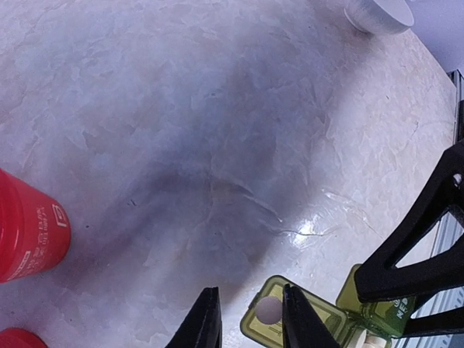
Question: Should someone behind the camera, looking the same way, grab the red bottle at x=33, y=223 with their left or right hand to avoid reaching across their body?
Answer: Left.

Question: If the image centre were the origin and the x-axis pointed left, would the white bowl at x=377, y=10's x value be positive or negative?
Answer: Negative.

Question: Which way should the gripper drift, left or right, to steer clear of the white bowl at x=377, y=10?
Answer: Left.

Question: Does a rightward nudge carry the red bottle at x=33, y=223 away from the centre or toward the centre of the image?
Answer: Toward the centre.

